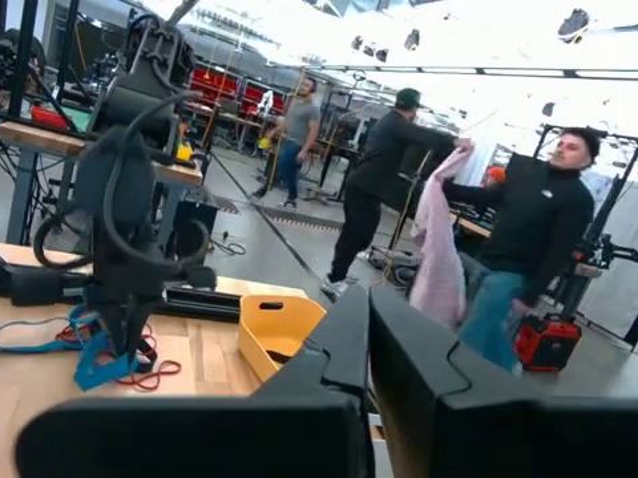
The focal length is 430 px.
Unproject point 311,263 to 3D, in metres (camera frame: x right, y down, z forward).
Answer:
(-0.065, 0.213, 3.799)

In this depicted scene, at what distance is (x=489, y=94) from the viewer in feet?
16.472

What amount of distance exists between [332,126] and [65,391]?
16.590 ft

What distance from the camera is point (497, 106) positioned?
4.998 m

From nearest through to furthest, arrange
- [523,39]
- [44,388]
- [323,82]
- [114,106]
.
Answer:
1. [114,106]
2. [44,388]
3. [523,39]
4. [323,82]

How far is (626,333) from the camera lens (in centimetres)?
421.9

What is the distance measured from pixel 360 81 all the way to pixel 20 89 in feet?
13.153

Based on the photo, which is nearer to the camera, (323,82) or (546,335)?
(546,335)

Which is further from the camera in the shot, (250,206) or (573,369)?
(250,206)

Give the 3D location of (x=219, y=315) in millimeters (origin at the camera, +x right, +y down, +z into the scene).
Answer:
(-171, 131, 746)

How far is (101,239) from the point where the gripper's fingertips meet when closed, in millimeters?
358

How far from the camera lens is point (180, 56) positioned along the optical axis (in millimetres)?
550

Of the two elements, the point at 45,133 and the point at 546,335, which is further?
the point at 546,335

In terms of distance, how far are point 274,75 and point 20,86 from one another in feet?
11.354

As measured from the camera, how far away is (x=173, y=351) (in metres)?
0.620

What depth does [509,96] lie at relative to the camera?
4926mm

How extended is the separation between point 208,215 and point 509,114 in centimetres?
386.4

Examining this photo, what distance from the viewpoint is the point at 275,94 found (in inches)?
197.45

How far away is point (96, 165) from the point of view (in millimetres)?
350

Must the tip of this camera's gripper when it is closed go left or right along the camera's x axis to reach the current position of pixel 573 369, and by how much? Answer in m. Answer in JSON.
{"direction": "right", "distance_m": 1.985}

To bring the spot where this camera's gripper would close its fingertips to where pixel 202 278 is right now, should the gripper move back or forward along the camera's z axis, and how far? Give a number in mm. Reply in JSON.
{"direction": "forward", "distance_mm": 353}

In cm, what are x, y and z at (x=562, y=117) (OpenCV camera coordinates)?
(267.3, -133.5, 471.2)

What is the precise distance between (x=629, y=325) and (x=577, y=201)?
312.3 centimetres

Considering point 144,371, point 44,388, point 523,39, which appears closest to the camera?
point 44,388

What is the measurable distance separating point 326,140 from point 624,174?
10.108 feet

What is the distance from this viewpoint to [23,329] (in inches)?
22.05

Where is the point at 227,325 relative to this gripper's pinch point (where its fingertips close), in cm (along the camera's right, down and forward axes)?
(-16.6, 13.0, 63.1)
